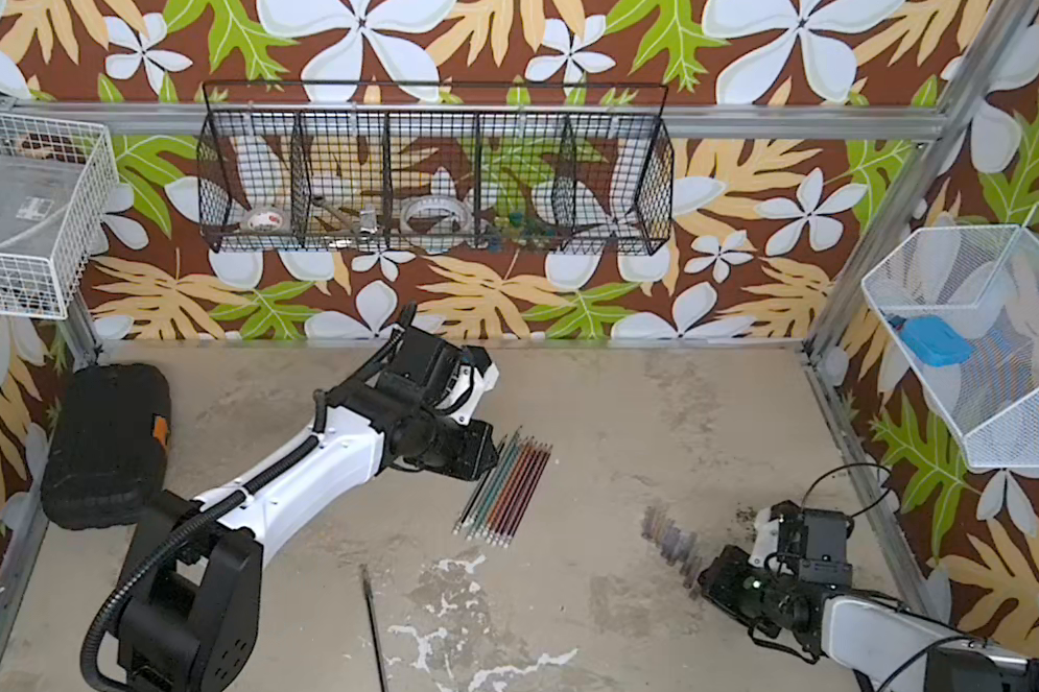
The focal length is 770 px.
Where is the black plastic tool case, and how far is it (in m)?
(108, 452), 1.019 m
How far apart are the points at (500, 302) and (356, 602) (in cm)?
52.8
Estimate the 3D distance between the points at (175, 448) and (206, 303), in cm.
25.1
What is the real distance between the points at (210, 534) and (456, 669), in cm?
45.4
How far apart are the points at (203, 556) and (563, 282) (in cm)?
79.1
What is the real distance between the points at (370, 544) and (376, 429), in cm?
37.9
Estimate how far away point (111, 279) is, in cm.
116.8
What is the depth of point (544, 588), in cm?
97.4
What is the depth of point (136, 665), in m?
0.564
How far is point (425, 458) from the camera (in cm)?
80.4
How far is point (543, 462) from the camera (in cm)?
108.2
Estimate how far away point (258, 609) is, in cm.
54.7
